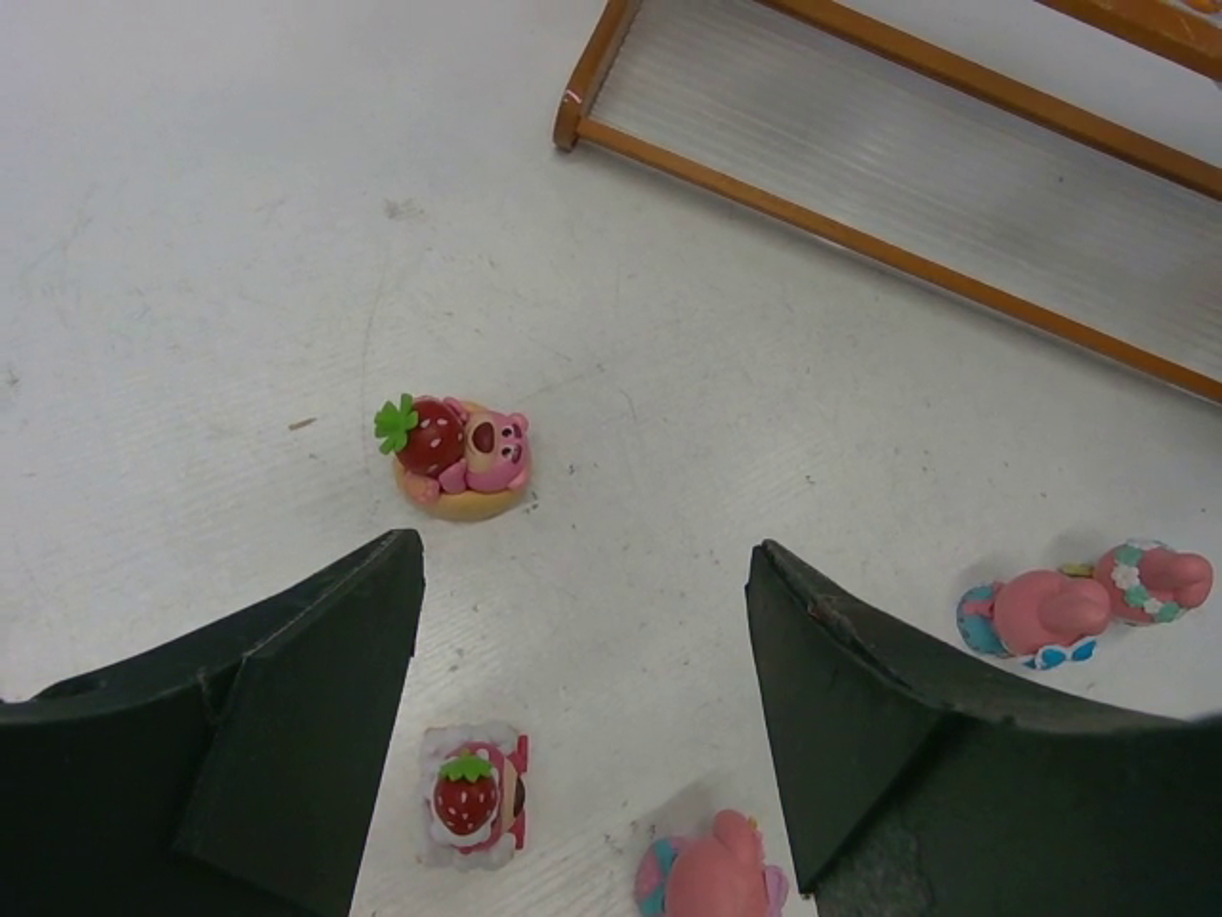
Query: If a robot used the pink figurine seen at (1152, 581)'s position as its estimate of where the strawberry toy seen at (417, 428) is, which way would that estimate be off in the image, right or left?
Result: Right
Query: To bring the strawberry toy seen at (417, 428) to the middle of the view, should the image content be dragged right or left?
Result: Right
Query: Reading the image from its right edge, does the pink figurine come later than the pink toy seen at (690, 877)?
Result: No
